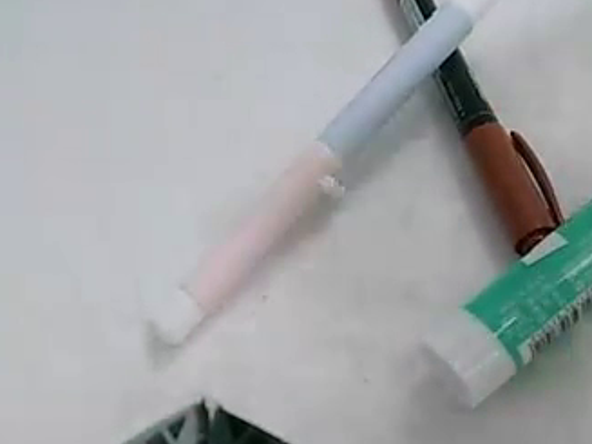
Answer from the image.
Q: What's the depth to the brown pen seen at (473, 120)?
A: 22.2 centimeters
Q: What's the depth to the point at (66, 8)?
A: 29.5 centimeters
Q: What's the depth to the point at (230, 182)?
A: 23.8 centimeters
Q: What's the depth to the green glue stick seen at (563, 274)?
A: 18.2 centimeters
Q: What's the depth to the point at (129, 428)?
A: 20.5 centimeters
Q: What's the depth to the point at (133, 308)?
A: 22.3 centimeters
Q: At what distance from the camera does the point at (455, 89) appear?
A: 23.0 centimeters
